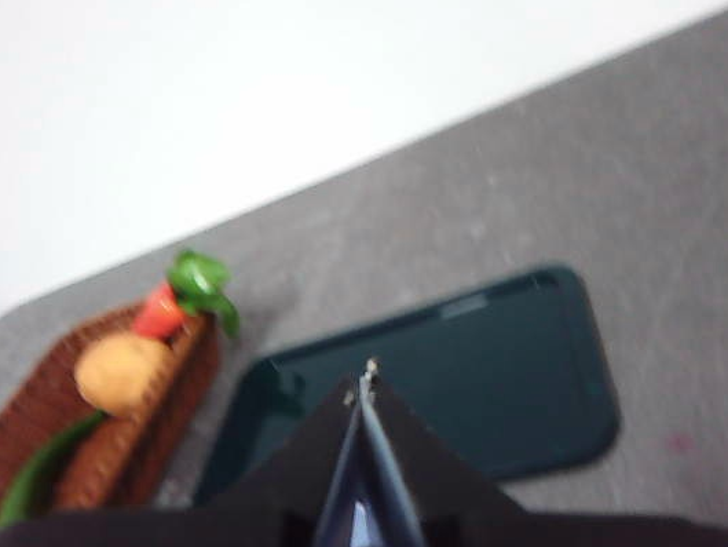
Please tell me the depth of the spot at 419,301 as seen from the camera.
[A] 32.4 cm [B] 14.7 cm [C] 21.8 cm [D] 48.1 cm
[D]
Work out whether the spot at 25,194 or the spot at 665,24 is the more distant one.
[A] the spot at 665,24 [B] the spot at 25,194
[B]
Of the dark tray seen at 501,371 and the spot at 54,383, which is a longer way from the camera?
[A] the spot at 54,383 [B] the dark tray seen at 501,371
[A]
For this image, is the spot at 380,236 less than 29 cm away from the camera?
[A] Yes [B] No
[B]
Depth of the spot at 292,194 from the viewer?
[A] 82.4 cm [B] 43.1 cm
[A]
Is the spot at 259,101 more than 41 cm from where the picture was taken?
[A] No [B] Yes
[B]
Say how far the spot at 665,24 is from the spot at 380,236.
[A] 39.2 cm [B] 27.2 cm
[A]
